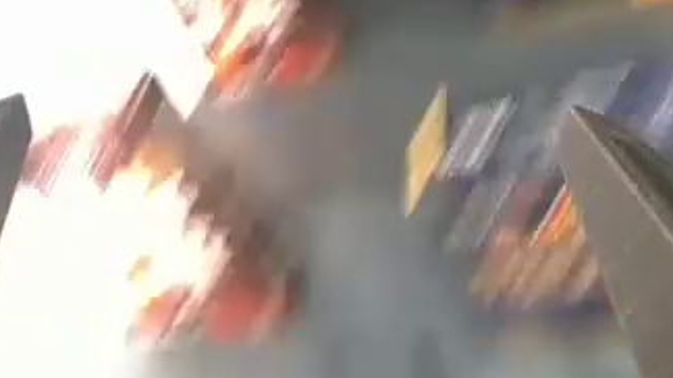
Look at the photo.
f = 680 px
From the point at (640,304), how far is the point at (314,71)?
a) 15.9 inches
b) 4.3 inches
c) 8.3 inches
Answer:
c
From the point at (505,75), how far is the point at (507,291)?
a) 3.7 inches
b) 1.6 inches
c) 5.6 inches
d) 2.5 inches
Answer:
a
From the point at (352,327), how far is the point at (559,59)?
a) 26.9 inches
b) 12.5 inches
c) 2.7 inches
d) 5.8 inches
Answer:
d
